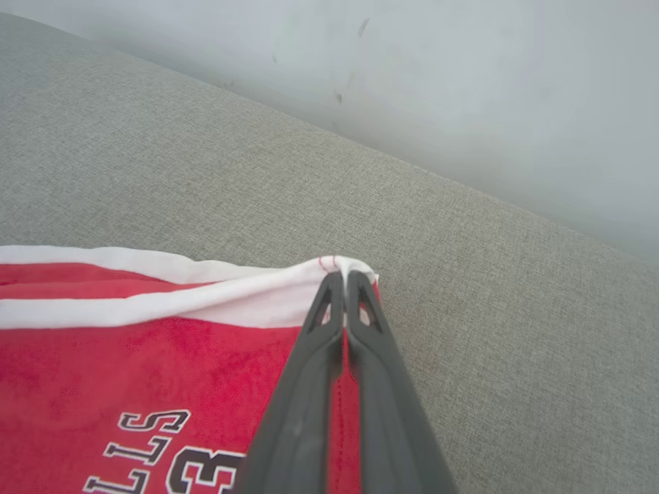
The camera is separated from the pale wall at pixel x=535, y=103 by 26.8 centimeters.
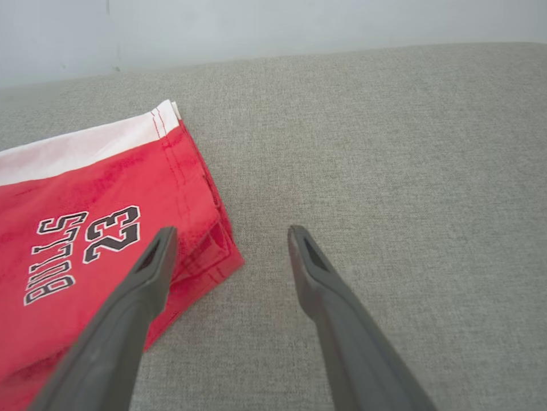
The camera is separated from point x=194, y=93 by 22.6 centimeters.
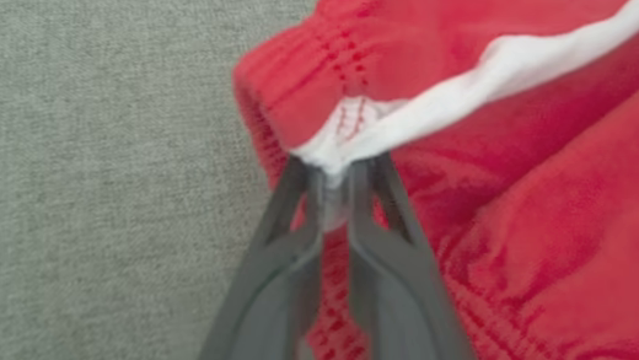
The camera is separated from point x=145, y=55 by 15.1 centimeters.
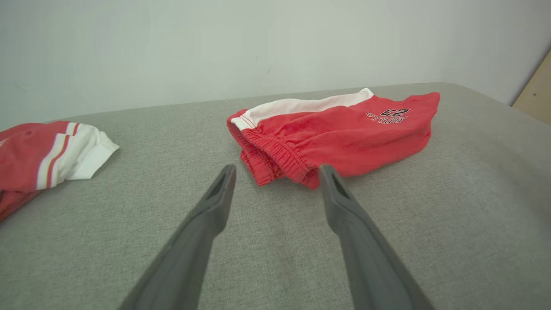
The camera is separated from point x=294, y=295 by 14.8 centimeters.
